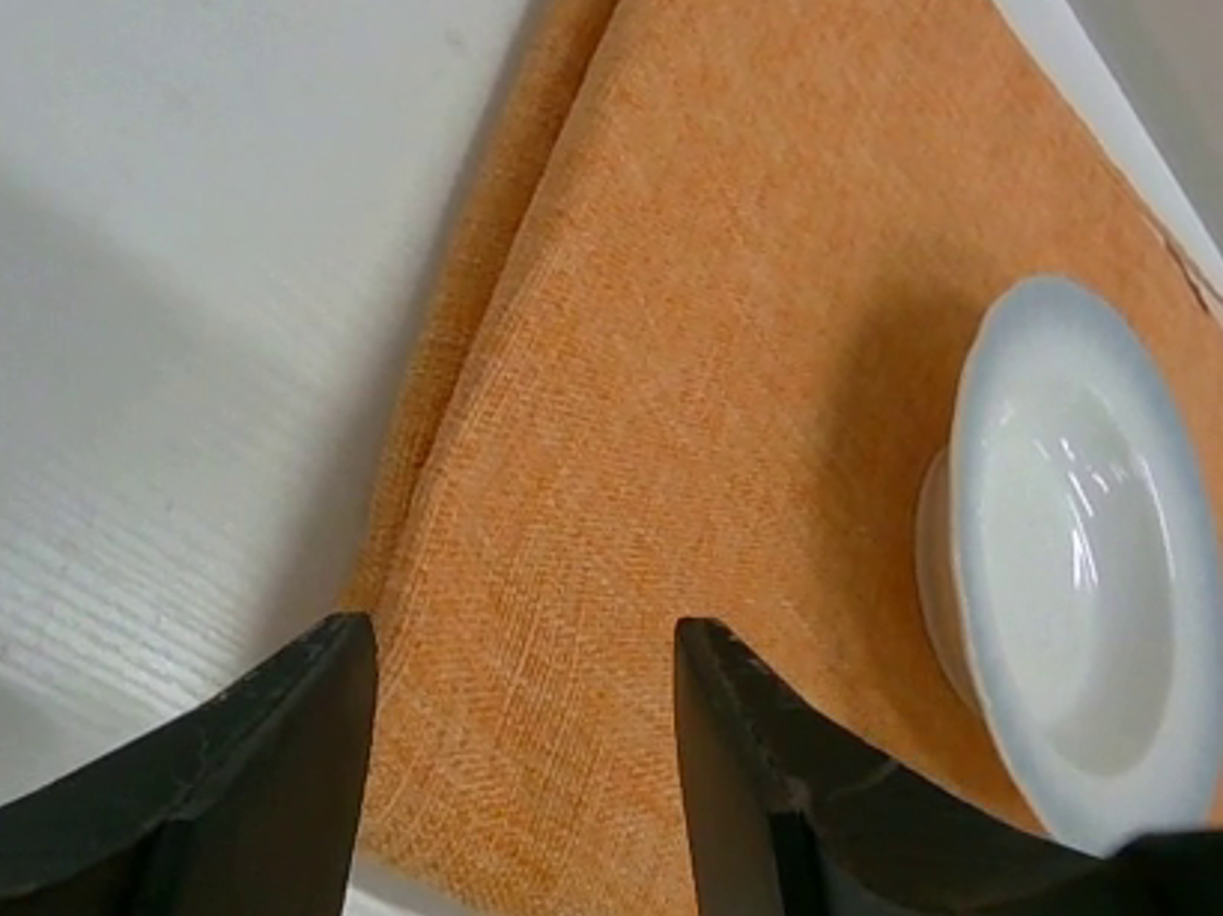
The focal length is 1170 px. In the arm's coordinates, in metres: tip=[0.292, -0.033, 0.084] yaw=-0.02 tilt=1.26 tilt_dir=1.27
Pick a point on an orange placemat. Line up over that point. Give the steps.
Orange placemat: at (780, 153)
Where the gripper would land: (257, 697)
Offset right in the image ≈ 0.136 m
Offset up in the image ≈ 0.158 m
Image right, in the arm's axes = (cos(yaw), sin(yaw)) = (cos(-0.02), sin(-0.02)) = (1.000, -0.020)
Image up, in the arm's axes = (-sin(yaw), cos(yaw)) = (0.020, 1.000)
Move = offset right × image right + offset up × image up = 0.136 × (1.000, -0.020) + 0.158 × (0.020, 1.000) = (0.139, 0.155) m
New position = tip + move = (0.292, -0.033) + (0.139, 0.155) = (0.431, 0.122) m
Length of the move = √(0.139² + 0.155²) = 0.208 m
Lined up before the move (within 0.02 m)? 0.208 ≥ 0.02, so no
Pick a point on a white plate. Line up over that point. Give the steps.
White plate: at (1072, 589)
Where the gripper would land: (257, 697)
Offset right in the image ≈ 0.280 m
Offset up in the image ≈ 0.054 m
Image right, in the arm's axes = (cos(yaw), sin(yaw)) = (cos(-0.02), sin(-0.02)) = (1.000, -0.020)
Image up, in the arm's axes = (-sin(yaw), cos(yaw)) = (0.020, 1.000)
Move = offset right × image right + offset up × image up = 0.280 × (1.000, -0.020) + 0.054 × (0.020, 1.000) = (0.281, 0.048) m
New position = tip + move = (0.292, -0.033) + (0.281, 0.048) = (0.573, 0.015) m
Length of the move = √(0.281² + 0.048²) = 0.285 m
Lined up before the move (within 0.02 m)? 0.285 ≥ 0.02, so no
